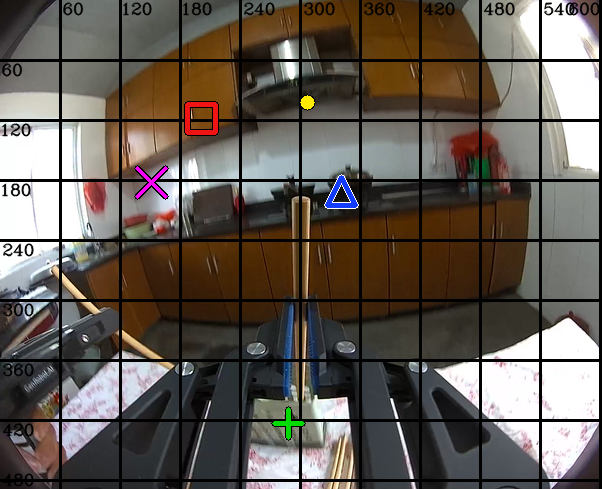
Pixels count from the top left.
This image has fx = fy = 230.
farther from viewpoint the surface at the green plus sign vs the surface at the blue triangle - the surface at the blue triangle
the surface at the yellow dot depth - 1.6 meters
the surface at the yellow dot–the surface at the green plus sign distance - 1.9 meters
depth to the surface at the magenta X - 2.1 meters
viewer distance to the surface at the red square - 1.4 meters
